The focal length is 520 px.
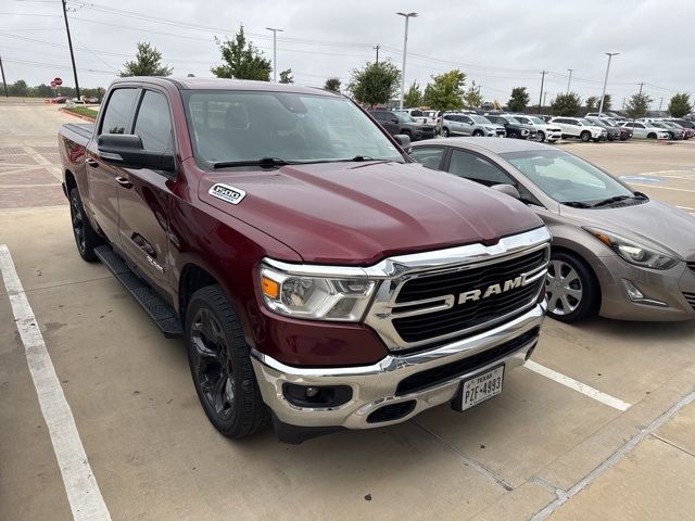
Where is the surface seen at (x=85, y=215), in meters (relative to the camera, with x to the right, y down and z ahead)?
(-2.75, -0.47, 5.43)

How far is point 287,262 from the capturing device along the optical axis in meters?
2.19

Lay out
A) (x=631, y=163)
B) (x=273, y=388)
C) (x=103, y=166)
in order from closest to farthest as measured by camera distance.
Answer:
(x=273, y=388), (x=103, y=166), (x=631, y=163)

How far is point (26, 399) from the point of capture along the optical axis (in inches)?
126

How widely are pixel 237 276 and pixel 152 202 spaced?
124cm

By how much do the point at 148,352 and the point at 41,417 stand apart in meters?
0.90

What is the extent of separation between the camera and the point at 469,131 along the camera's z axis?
1200 inches

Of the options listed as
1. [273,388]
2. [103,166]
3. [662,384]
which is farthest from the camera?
[103,166]

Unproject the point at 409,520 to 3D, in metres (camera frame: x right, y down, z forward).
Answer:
(0.28, 1.18, 2.35)

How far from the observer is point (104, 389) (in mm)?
3348

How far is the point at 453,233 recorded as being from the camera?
2.41 metres

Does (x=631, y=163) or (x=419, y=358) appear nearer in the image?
(x=419, y=358)

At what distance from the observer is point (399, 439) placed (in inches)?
116

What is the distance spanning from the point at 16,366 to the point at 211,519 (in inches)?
84.8

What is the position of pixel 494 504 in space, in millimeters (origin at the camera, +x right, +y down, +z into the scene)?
(699, 1158, 2457)

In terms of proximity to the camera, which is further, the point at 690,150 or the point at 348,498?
the point at 690,150

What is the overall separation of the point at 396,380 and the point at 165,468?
1331 millimetres

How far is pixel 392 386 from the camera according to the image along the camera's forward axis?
2.25m

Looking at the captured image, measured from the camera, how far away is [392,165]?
137 inches

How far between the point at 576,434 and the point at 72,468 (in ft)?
9.06

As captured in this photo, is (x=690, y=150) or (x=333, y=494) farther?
(x=690, y=150)

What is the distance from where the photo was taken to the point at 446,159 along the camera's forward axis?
5598 mm

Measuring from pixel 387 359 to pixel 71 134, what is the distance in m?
5.06
